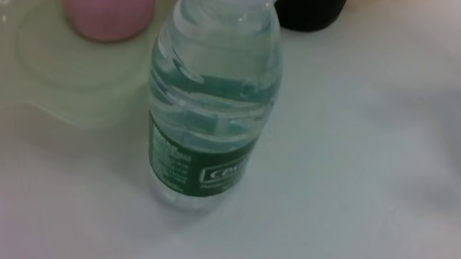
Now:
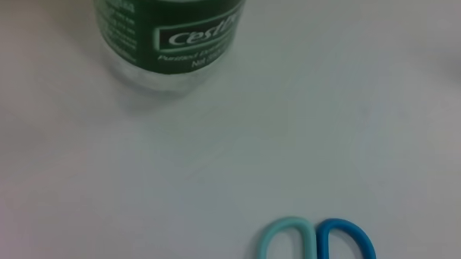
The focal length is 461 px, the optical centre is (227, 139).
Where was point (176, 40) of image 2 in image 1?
[215, 175]
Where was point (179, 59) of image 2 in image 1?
[214, 186]
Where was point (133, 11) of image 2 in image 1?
[189, 161]
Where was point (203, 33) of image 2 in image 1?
[232, 168]
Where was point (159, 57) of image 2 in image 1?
[201, 186]
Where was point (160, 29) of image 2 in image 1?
[206, 169]
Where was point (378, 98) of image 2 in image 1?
[354, 196]
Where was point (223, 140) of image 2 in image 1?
[246, 241]
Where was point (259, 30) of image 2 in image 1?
[259, 156]
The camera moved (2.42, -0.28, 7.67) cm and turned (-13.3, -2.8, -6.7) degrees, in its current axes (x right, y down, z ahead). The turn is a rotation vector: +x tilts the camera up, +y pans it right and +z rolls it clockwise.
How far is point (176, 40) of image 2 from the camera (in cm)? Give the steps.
In image 1: (215, 175)
Lens distortion: small
Corrected for the turn = (215, 175) rotated by (13.3, 2.8, 6.7) degrees = (240, 67)
Disparity in x = 240 - 176 = 64 px
Pixels from centre = 240 - 227 = 13 px
Depth = (focal length * move right - pixels from centre * move ahead) / disparity = (461 * 2.42 - 13 * 7.67) / 64 = (1115.62 - 99.71) / 64 = 1015.91 / 64 = 15.9 cm
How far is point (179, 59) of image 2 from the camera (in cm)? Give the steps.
In image 1: (214, 186)
Lens distortion: small
Corrected for the turn = (214, 186) rotated by (13.3, 2.8, 6.7) degrees = (237, 78)
Disparity in x = 237 - 179 = 58 px
Pixels from centre = 237 - 227 = 10 px
Depth = (focal length * move right - pixels from centre * move ahead) / disparity = (461 * 2.42 - 10 * 7.67) / 58 = (1115.62 - 76.7) / 58 = 1038.92 / 58 = 17.9 cm
